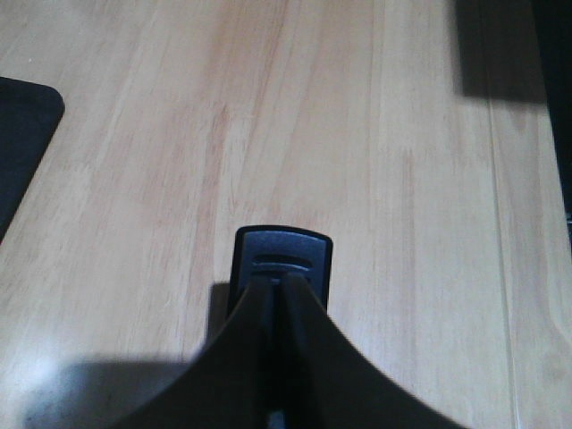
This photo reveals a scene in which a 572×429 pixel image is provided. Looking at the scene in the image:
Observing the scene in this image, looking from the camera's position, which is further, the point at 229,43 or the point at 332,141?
the point at 229,43

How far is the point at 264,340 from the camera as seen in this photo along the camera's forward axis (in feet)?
0.282

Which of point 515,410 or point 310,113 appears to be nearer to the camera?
point 515,410

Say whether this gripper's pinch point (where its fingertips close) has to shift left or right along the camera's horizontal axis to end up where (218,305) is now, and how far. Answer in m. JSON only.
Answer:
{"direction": "left", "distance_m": 0.027}

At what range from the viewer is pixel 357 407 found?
0.063m

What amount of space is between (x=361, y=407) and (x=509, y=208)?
222 mm

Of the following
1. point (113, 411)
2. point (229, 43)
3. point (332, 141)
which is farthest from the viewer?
point (229, 43)

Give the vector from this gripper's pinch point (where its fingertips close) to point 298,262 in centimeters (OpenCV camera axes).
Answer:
(0.7, -1.0, 1.4)

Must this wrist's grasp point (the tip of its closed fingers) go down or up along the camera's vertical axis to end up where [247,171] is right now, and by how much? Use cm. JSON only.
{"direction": "up", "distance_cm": 4.5}

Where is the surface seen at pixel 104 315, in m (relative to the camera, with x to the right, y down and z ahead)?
(-0.079, 0.055, 0.209)

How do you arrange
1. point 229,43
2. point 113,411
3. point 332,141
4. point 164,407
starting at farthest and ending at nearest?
point 229,43 → point 332,141 → point 113,411 → point 164,407

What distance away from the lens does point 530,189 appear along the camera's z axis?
256mm

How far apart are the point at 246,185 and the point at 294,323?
0.156 meters

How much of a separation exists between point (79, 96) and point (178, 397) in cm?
23.4

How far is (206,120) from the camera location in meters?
0.259

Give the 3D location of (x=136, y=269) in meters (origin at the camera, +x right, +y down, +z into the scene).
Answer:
(-0.068, 0.035, 0.219)

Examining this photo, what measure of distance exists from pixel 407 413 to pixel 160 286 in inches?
6.75

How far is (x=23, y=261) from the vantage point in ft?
0.715

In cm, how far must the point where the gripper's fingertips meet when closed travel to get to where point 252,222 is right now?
11.5

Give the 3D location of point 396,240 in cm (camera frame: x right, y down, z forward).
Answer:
(6.5, 2.3, 23.5)

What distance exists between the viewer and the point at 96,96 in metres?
0.260

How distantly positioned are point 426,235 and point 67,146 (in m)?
0.200

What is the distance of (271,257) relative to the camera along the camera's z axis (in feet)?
0.441

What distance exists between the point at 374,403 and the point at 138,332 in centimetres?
16.5

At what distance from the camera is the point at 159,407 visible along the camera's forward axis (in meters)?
0.063

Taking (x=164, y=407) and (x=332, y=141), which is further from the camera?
(x=332, y=141)

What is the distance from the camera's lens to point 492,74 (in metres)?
0.293
